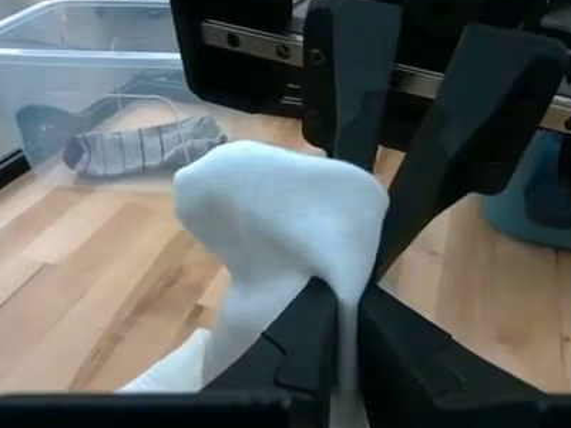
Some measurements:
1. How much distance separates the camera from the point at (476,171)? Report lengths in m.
0.146
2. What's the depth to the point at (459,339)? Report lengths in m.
0.326
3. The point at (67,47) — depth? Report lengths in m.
0.536
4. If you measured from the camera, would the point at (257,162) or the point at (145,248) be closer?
point at (257,162)
